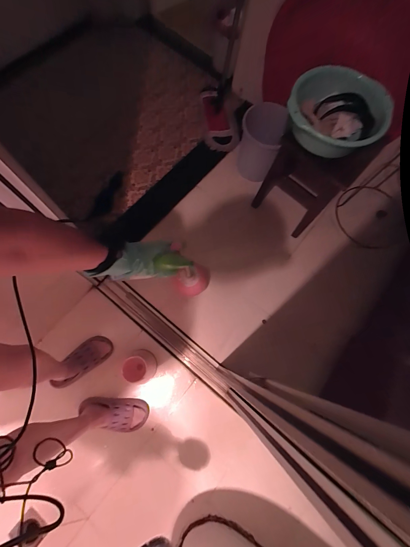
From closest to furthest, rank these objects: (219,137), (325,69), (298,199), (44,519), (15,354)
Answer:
(15,354) → (325,69) → (44,519) → (298,199) → (219,137)

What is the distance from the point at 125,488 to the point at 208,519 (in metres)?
0.332

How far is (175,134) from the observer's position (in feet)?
4.788

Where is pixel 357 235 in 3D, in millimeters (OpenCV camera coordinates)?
(935, -232, 1570)

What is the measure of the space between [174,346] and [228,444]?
436mm

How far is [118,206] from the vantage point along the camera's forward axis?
4.266 ft

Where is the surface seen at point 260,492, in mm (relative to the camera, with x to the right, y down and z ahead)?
(211, 828, 972)

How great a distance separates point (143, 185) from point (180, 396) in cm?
101.5

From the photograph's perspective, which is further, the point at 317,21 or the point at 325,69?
the point at 317,21

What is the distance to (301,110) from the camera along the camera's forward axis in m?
0.830

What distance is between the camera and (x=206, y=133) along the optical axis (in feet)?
4.678

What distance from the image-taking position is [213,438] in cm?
102.8

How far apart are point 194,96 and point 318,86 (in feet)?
2.947

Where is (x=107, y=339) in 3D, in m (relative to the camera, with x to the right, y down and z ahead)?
(-0.417, 0.282, 1.092)

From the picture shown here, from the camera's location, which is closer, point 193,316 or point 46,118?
point 193,316

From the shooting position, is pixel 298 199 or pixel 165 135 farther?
pixel 165 135

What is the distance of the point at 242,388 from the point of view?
1025 millimetres

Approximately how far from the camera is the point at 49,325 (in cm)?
115.0

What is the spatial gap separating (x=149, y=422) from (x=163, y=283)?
565 mm

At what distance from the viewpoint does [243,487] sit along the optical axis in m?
0.984

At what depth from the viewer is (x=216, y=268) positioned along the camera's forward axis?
1.189 m

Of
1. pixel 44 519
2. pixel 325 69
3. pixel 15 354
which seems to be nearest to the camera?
pixel 15 354

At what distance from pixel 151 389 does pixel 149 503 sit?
38.9 centimetres
